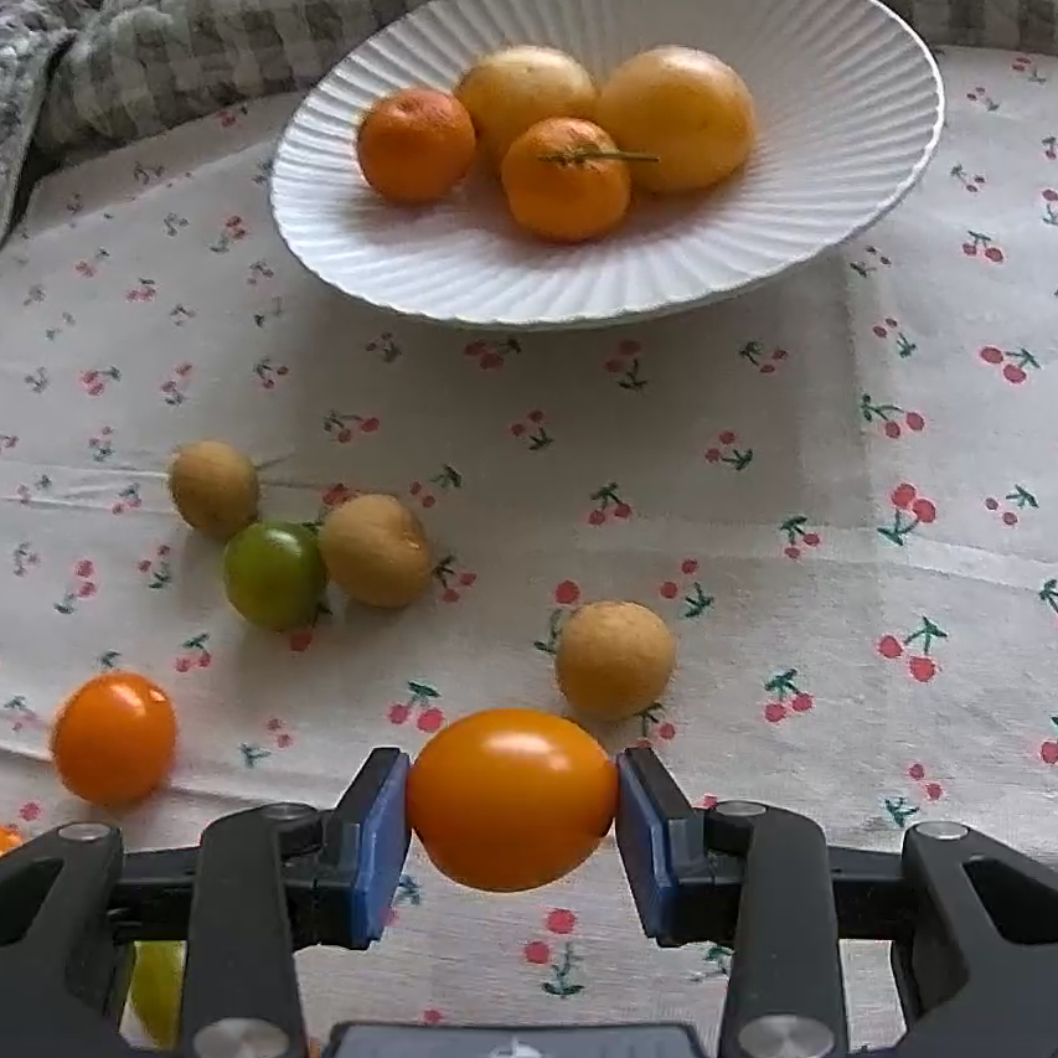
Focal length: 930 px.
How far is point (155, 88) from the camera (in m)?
0.375
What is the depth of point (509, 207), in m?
0.277
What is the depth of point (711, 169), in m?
0.256
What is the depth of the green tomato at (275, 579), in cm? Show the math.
Physical size ~ 2.7 cm
Opposite edges: (275, 522), (275, 630)
Apparent size = 630 - 522 = 108 px
Depth = focal length * physical size / apparent size = 930 * 2.7 / 108 = 23.2 cm
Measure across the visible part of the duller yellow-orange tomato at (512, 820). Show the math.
Physical size ~ 2.8 cm
Opposite edges: (512, 710), (512, 891)
Apparent size = 891 - 710 = 181 px
